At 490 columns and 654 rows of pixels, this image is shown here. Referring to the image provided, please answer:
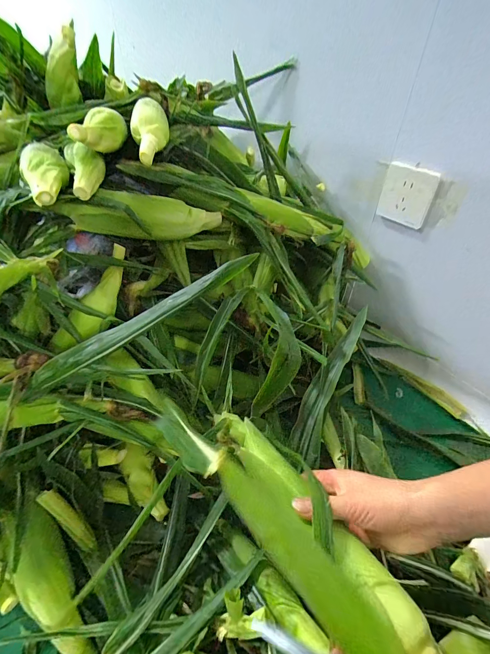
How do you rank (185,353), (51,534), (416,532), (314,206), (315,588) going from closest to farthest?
(315,588)
(416,532)
(51,534)
(185,353)
(314,206)

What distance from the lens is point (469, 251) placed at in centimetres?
53.0

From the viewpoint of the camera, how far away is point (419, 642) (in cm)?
22.9

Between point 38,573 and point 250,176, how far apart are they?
2.359 ft

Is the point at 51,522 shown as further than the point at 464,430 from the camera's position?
No

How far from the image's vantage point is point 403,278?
0.635 m

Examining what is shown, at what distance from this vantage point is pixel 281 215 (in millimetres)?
580

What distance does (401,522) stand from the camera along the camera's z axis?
0.276 m

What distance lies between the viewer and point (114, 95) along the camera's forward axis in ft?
1.811

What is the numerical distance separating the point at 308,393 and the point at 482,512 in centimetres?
25.5

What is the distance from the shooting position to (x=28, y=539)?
37.6cm

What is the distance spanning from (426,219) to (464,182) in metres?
0.079

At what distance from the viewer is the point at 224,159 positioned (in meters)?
0.612

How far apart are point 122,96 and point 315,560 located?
0.710 m

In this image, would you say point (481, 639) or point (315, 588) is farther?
point (481, 639)

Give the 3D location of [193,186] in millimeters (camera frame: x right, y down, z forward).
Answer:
(-85, -228, 512)

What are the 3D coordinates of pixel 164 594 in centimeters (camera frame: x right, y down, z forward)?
(-9.3, 31.0, 36.4)

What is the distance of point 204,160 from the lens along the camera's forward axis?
2.067 feet

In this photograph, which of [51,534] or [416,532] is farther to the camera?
[51,534]

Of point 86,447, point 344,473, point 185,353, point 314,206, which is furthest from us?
point 314,206

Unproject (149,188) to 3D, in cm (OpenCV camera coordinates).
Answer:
(-17.2, -25.0, 56.5)

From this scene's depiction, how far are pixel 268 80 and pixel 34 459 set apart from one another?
0.832 m

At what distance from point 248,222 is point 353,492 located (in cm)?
41.9
